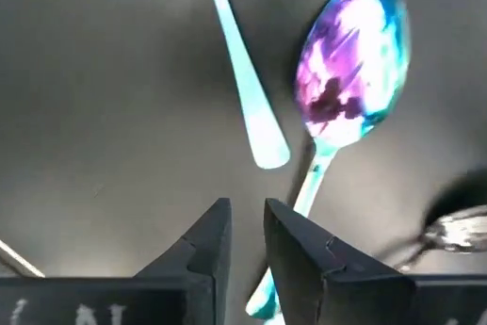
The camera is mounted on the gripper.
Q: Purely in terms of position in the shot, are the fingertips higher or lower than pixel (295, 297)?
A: higher
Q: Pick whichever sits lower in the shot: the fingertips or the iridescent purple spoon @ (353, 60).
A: the fingertips
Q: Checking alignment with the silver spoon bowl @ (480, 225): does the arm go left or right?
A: right
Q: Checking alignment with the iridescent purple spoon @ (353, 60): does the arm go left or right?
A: right
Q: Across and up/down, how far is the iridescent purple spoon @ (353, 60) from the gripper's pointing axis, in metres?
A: 0.044 m to the right, 0.050 m up
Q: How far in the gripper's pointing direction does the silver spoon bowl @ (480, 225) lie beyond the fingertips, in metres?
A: around 0.041 m
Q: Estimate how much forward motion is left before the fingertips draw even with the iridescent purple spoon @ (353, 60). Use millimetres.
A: around 40 mm
